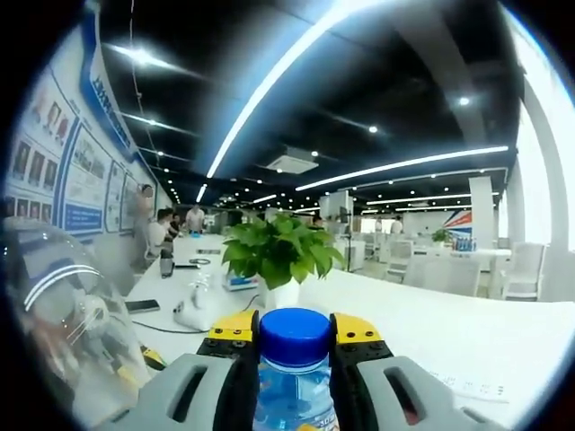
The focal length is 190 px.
The blue cap seen at (x=294, y=334) and the plant seen at (x=280, y=251) differ in depth, and the closer of them is the blue cap.
A string stretched from the plant seen at (x=280, y=251) to the blue cap seen at (x=294, y=334) would measure 43 cm.
Of the surface at (x=392, y=145) and the surface at (x=274, y=300), the one in front from the camera's view is the surface at (x=274, y=300).
The distance between the lens and the surface at (x=272, y=229) is 54 cm.
